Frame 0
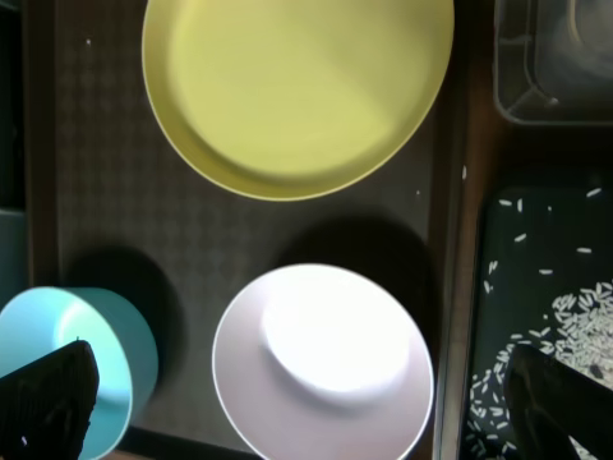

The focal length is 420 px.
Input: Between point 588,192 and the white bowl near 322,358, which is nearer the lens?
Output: Pretty sure it's point 588,192.
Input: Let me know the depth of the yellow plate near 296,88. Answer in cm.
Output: Looks like 25.3 centimeters.
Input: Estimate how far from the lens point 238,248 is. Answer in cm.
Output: 27.4 centimeters, roughly.
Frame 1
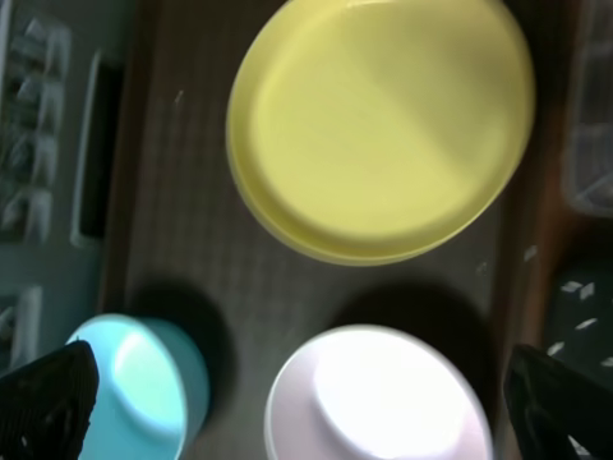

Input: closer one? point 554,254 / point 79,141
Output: Point 554,254 is in front.
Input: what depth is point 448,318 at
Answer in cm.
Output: 25.3 centimeters, roughly.
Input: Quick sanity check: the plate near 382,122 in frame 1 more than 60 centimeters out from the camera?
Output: no
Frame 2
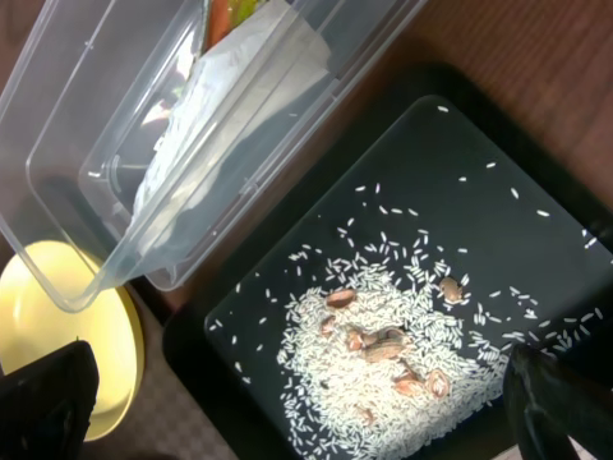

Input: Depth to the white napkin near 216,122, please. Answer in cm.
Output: Depth: 25.8 centimeters.
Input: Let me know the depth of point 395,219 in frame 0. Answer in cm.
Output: 24.7 centimeters.
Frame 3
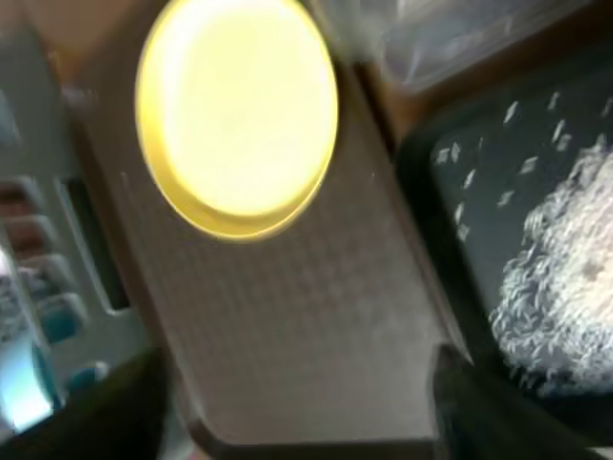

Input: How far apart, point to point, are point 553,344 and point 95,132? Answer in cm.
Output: 42.6 centimeters
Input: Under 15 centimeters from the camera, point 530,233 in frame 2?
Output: no
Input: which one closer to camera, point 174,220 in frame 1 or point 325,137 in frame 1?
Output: Point 325,137 in frame 1 is nearer.
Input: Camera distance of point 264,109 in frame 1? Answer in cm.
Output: Close to 29.4 centimeters.
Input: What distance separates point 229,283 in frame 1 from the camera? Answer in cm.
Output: Point 229,283 in frame 1 sits about 30.5 centimeters away.
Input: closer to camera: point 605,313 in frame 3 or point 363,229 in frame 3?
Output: Pretty sure it's point 605,313 in frame 3.
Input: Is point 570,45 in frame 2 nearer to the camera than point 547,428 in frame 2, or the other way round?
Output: Point 547,428 in frame 2 is nearer the lens.
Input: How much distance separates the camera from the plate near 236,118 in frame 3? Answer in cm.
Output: It's about 31.8 centimeters away.
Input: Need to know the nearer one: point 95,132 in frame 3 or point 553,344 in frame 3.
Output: Going with point 553,344 in frame 3.
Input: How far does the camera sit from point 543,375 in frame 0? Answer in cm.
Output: Looks like 8.3 centimeters.
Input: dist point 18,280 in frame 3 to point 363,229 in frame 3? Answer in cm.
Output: About 30.2 centimeters.
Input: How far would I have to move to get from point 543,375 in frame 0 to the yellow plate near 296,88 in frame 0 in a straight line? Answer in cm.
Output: About 21.2 centimeters.
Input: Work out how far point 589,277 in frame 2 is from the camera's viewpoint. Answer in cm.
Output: The depth is 23.1 centimeters.
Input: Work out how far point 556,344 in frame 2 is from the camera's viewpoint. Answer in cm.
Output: Somewhere near 24.0 centimeters.
